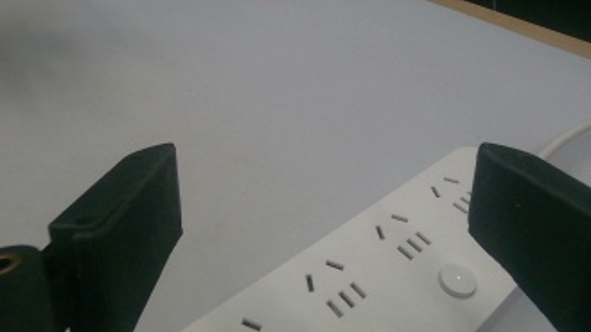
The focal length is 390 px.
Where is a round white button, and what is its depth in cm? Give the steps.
Pixel: (457, 279)
Endpoints: (439, 280), (475, 280)
Size in pixels = 475 - 439 = 36 px
Physical size ≈ 1.5 cm
Depth = focal length × physical size / size in pixels = 390 × 1.5 / 36 = 16.2 cm
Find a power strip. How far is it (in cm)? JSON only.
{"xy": [394, 289], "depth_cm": 15.6}
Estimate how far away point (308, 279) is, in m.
0.16
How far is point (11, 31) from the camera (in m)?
0.40
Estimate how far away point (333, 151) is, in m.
0.27
